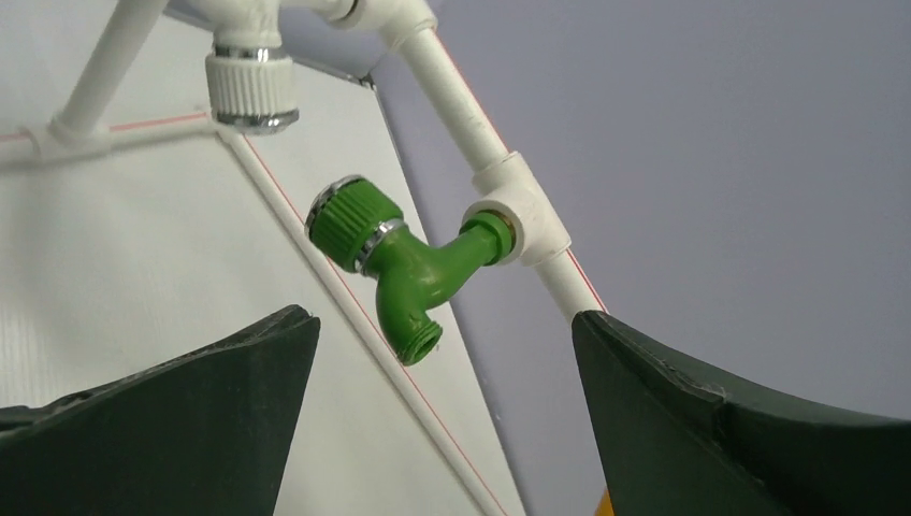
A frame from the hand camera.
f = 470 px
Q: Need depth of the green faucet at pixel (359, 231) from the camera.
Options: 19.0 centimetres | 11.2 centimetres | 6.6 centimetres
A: 19.0 centimetres
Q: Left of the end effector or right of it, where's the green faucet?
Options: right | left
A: left
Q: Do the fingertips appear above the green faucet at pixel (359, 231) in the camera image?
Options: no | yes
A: no
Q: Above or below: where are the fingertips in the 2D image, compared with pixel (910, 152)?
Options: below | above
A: below
